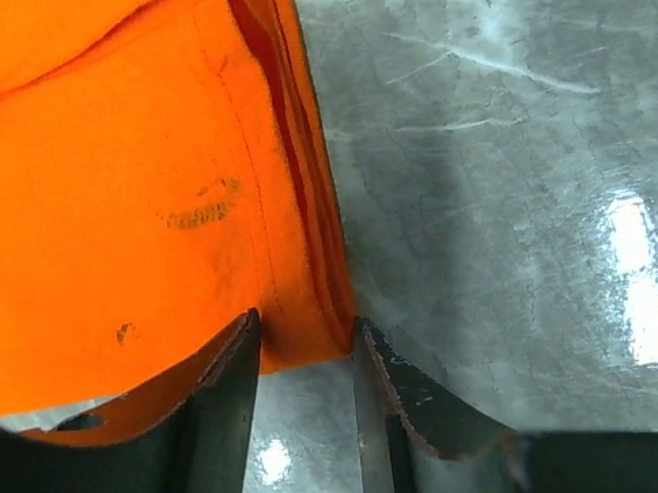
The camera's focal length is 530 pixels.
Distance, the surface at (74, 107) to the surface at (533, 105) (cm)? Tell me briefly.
Close to 13.7 cm.
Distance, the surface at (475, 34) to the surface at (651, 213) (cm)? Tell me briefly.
Close to 6.3 cm.
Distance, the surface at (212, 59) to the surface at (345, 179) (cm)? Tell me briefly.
Close to 5.0 cm.
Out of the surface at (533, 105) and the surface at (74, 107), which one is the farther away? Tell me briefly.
The surface at (74, 107), by depth.
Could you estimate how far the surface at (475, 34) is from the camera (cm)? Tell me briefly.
Estimated at 13.7 cm.
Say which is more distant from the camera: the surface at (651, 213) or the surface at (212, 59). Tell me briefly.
The surface at (212, 59) lies farther out.
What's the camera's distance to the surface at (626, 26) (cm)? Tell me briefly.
Around 12.7 cm.
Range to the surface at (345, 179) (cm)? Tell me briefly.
15.0 cm, roughly.
